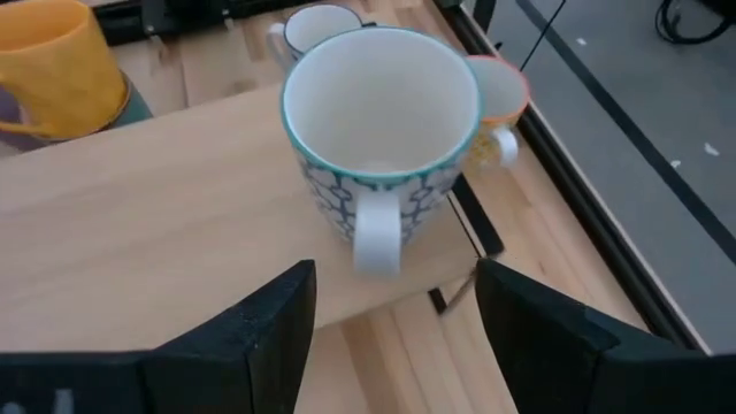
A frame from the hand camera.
1. Say the depth of the surface at (465, 300). Report lengths in cm. Format: JSON
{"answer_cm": 37.1}
2. Say the depth of the surface at (561, 112). Report lengths in cm. Format: JSON
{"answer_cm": 144.9}
3. Say the depth of the surface at (572, 59). Report lengths in cm. Format: JSON
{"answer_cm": 159.2}
4. Say the depth of the surface at (602, 23). Report lengths in cm. Format: JSON
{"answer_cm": 170.1}
5. Say the depth of the surface at (580, 269). Report lengths in cm. Format: JSON
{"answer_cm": 38.8}
6. Say the depth of the surface at (344, 56). Report lengths in cm. Format: JSON
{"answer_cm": 17.4}
7. How much distance separates the camera from the surface at (112, 114)? Report lengths in cm. Format: JSON
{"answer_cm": 33.7}
8. The surface at (561, 112) is how far from the surface at (602, 23)? Report lengths in cm. Format: JSON
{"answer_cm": 62.5}
